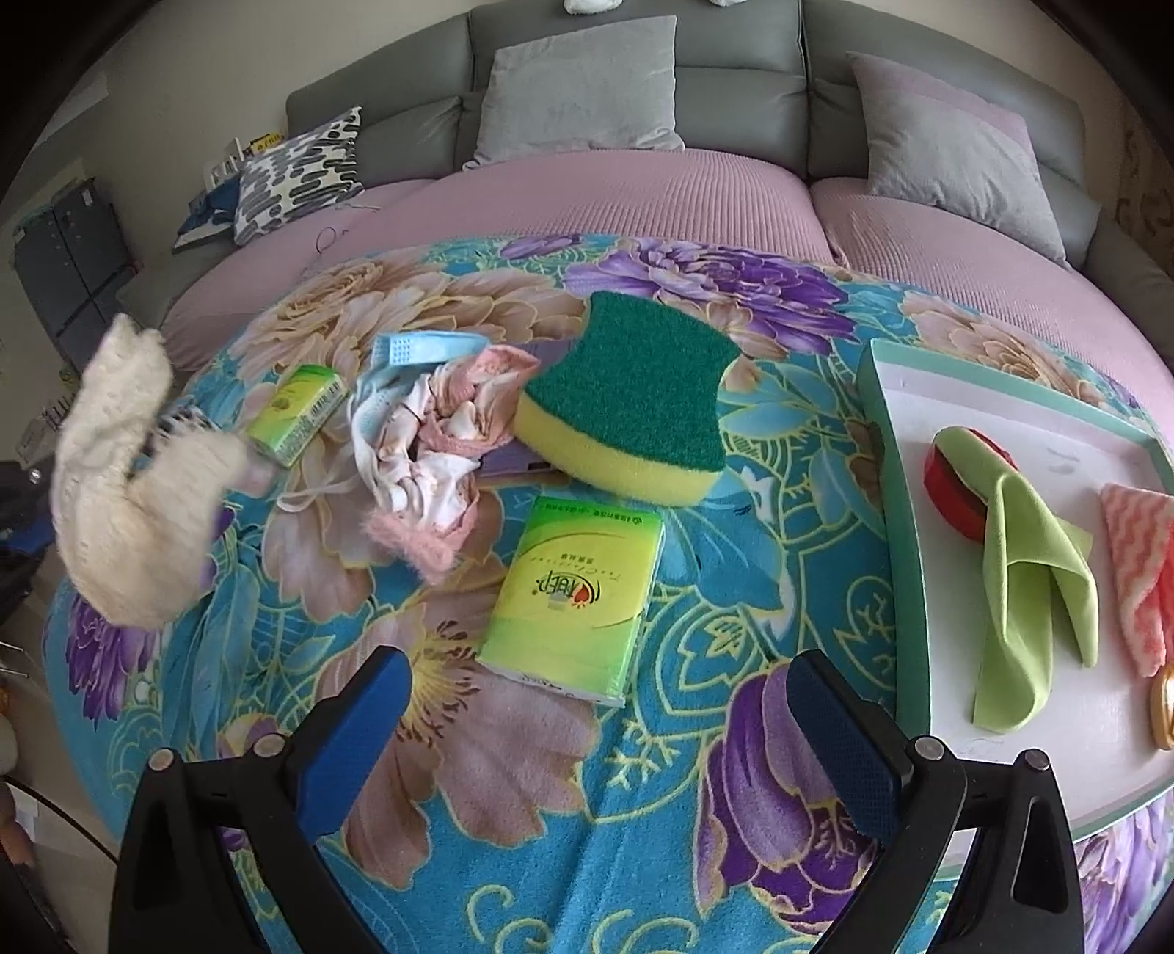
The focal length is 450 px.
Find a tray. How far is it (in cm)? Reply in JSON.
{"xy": [899, 392], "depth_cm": 19.9}
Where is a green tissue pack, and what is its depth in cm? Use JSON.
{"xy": [572, 601], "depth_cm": 13.7}
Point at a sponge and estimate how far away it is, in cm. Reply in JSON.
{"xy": [625, 415], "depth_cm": 15.3}
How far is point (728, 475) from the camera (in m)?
0.182
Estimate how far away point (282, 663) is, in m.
0.155
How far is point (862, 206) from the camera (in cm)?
43.3
